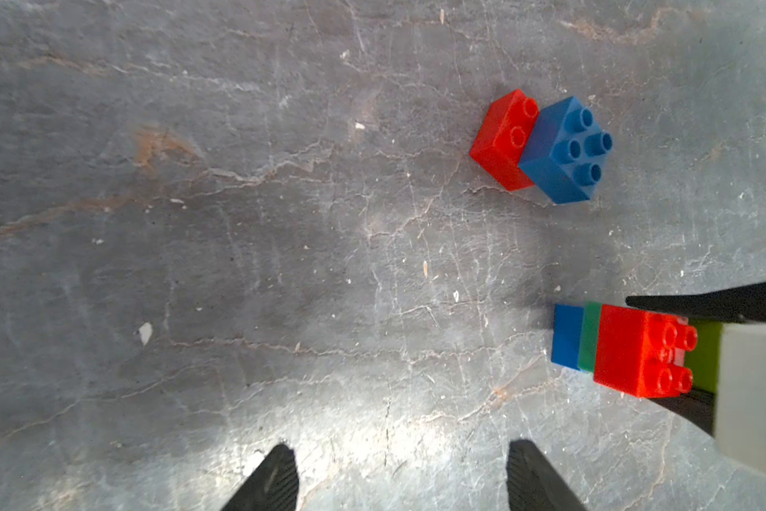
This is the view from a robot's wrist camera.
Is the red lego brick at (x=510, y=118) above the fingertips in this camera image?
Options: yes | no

yes

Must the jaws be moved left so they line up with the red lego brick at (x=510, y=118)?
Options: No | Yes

No

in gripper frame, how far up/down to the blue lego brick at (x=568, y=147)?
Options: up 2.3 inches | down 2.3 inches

up 2.3 inches

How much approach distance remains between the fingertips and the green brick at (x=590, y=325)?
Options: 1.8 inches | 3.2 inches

3.2 inches

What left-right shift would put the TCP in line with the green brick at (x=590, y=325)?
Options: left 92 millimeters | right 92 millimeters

right 92 millimeters

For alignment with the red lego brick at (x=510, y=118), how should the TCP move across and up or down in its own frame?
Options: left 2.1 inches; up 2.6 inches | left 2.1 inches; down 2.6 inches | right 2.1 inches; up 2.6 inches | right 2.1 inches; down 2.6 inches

right 2.1 inches; up 2.6 inches

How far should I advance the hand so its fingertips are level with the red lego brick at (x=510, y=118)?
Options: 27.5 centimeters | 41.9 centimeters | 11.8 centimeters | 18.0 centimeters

11.8 centimeters

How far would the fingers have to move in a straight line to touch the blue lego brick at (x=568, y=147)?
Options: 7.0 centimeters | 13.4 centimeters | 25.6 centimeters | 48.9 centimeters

13.4 centimeters

